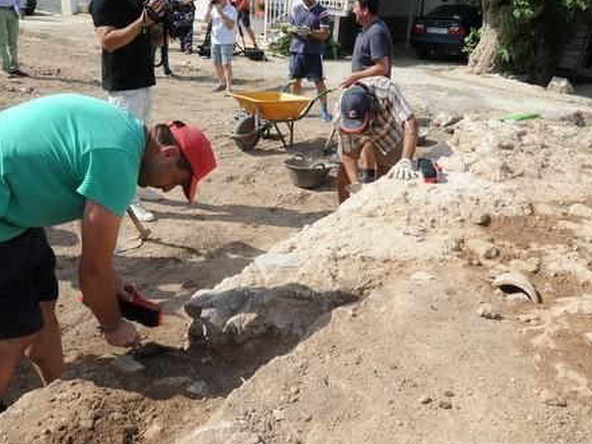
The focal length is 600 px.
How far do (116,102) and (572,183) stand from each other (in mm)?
3508

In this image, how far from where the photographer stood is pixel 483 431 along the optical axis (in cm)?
209

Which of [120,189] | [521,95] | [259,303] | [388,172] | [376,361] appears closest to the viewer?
[120,189]

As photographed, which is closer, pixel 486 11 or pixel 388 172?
pixel 388 172

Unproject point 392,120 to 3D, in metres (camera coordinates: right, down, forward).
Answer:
(0.77, -0.81, 4.67)

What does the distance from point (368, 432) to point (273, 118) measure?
4.56 m

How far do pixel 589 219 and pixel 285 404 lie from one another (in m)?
2.67

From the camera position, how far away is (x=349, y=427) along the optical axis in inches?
85.4

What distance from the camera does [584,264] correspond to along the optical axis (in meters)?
3.29

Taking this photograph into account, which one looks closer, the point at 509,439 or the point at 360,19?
the point at 509,439

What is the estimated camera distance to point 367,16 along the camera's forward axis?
500cm

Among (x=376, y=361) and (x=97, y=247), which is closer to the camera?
(x=97, y=247)

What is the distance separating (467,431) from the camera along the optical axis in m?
2.10

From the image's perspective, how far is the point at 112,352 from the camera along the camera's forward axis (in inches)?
125

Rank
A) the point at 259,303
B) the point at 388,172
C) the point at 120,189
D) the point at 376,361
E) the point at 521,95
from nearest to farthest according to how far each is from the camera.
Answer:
1. the point at 120,189
2. the point at 376,361
3. the point at 259,303
4. the point at 388,172
5. the point at 521,95

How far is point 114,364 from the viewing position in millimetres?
2737

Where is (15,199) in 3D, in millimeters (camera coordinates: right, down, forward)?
(-947, -80, 2097)

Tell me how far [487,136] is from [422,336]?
315 centimetres

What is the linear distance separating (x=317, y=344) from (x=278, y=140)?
4.72 meters

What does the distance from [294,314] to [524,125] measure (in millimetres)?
4096

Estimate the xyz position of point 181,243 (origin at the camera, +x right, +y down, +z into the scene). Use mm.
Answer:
(-842, 156, 4520)

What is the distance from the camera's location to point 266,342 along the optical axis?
9.32 ft

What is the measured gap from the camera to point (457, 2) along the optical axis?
628 inches
